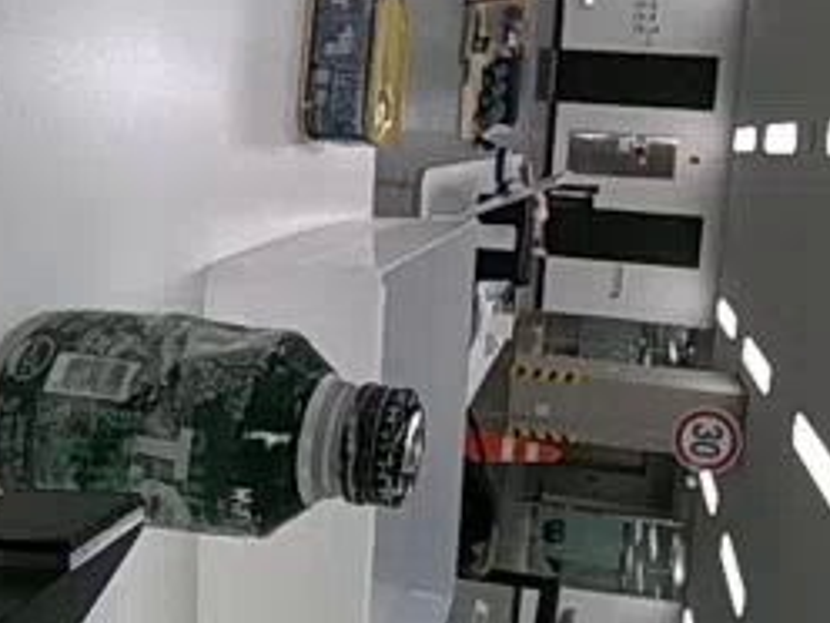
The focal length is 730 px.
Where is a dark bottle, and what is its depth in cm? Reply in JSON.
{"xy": [165, 417], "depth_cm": 21.8}
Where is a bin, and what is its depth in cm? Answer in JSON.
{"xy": [292, 306], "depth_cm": 34.8}
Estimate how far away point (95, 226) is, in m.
0.281
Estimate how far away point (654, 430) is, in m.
8.524
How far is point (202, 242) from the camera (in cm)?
36.1
